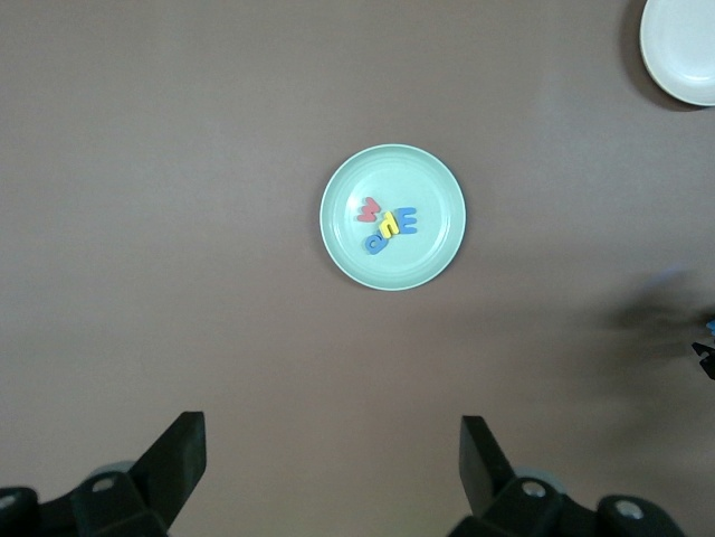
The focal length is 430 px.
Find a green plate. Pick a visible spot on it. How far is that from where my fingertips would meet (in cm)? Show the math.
Where the fingertips would meet: pixel (333, 437), depth ≈ 16.4 cm
Green plate: pixel (393, 187), depth ≈ 60.8 cm
Ahead = object depth − fingertip depth = 60.8 − 16.4 = 44.4 cm
Right of the fingertips ≈ 5.6 cm
Down from the fingertips ≈ -18.2 cm
Distance = √(ahead² + right² + down²) = √(44.4² + 5.6² + (-18.2)²) = 48.3 cm
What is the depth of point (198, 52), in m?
0.593
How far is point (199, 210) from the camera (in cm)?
62.2
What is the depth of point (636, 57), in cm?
58.5
